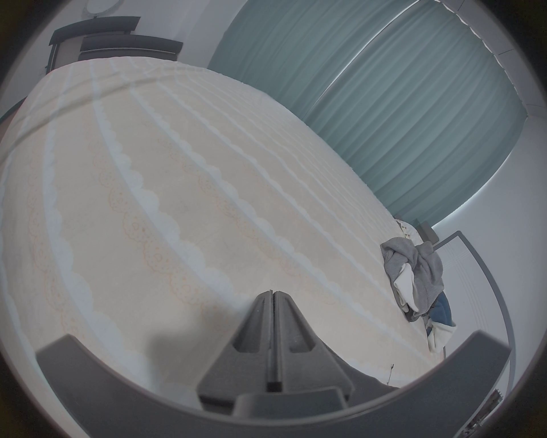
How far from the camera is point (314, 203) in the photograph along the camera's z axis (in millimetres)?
252

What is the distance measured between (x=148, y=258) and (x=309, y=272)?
14.8 centimetres

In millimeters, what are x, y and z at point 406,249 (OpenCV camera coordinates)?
(365, 81, 317)

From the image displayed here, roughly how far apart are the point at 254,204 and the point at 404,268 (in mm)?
388

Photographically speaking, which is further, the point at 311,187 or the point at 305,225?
the point at 311,187

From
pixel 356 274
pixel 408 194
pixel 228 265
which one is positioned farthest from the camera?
pixel 408 194

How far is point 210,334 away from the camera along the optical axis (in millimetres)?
75

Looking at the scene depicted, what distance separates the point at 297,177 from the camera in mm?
276

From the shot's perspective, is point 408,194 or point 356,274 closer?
point 356,274

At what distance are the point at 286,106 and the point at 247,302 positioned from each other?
5.507ft

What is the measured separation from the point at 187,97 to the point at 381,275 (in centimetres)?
56.4

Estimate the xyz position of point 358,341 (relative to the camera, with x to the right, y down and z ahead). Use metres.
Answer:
(0.104, 0.148, 0.132)

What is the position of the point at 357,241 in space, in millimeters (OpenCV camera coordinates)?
(172, 45, 275)

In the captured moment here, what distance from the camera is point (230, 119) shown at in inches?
10.56

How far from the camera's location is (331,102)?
3.513 feet

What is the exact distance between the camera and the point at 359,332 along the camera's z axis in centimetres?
14.1

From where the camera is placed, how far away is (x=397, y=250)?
1.068 feet

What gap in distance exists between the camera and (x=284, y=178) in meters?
0.24

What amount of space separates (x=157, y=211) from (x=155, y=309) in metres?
0.07

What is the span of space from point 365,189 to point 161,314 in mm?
1003

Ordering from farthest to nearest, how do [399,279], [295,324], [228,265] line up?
[399,279] > [228,265] > [295,324]

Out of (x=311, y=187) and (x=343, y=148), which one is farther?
(x=343, y=148)

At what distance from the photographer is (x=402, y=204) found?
116.8cm
